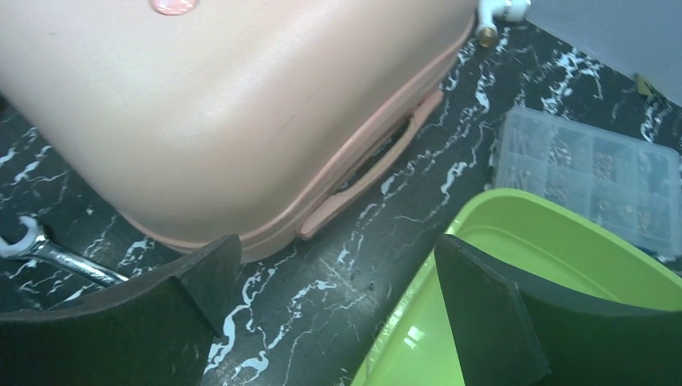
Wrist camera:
Excluding the object nearer the left edge of the view, which one remains, the wrench at (34, 247) or the suitcase shell at (214, 110)?
A) the wrench B) the suitcase shell
-> B
Tearing strips off a print of this image starting at its bottom, which of the wrench at (34, 247) or the suitcase shell at (214, 110) is torn away first?
A) the wrench B) the suitcase shell
-> A
Would cropping away the left half of the photo leave the suitcase shell at (214, 110) in it?
A) yes B) no
-> B
Counting pixel columns from the left edge, does the wrench at (34, 247) come before the middle column?
A) no B) yes
-> B
